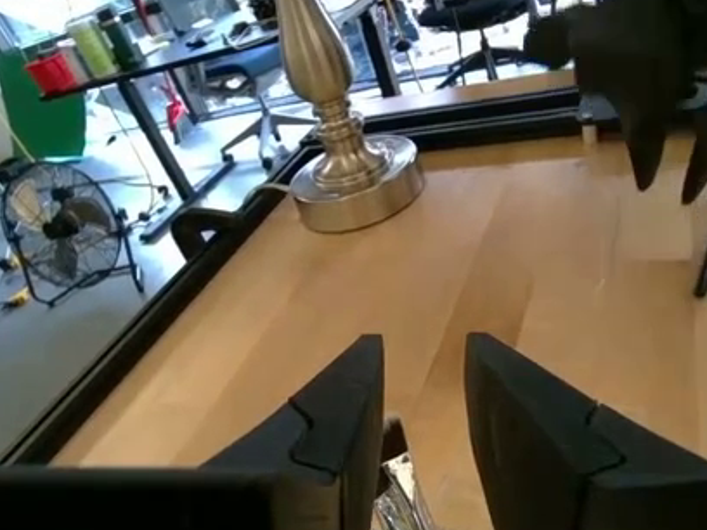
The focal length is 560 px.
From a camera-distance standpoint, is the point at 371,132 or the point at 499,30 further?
the point at 499,30

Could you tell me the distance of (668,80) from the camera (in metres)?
0.25

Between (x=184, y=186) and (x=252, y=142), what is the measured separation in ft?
1.94

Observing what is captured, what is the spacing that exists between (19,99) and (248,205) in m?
3.99

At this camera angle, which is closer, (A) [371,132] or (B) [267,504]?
(B) [267,504]

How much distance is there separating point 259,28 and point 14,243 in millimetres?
1540

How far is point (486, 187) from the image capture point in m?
0.50

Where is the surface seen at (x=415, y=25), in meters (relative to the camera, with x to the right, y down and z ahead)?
(0.333, -1.288, 2.994)

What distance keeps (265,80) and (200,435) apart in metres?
2.99

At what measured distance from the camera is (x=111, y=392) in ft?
1.43

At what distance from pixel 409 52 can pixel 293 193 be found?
2.74m

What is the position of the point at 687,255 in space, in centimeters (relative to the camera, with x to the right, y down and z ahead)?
(21.7, -0.6, 35.5)

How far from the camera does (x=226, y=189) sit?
3.19 m

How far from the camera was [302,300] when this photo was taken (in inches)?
17.79

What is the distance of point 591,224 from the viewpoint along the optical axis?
41.2 centimetres

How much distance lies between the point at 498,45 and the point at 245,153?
1645 millimetres

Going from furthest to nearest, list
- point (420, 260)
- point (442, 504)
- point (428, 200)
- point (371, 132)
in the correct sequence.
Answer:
1. point (371, 132)
2. point (428, 200)
3. point (420, 260)
4. point (442, 504)

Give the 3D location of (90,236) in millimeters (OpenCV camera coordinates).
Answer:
(-1201, -131, 2619)

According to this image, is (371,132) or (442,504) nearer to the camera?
(442,504)

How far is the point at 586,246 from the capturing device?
393 mm

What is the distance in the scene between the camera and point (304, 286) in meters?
0.47

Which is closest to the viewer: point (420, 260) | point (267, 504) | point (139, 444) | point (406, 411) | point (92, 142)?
point (267, 504)

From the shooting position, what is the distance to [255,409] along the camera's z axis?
14.55 inches
